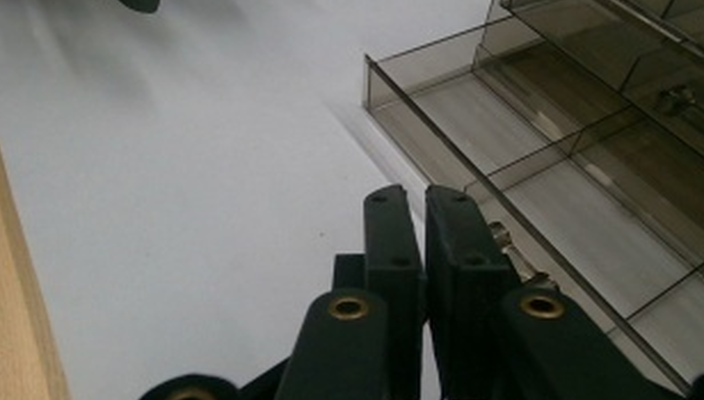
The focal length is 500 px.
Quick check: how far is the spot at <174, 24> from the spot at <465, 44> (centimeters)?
16.3

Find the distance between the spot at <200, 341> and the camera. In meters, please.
0.167

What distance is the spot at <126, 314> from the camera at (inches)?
6.8

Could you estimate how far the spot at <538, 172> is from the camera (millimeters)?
223

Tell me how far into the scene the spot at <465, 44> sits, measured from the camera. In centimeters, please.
25.0

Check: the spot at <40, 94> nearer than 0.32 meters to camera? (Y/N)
Y.

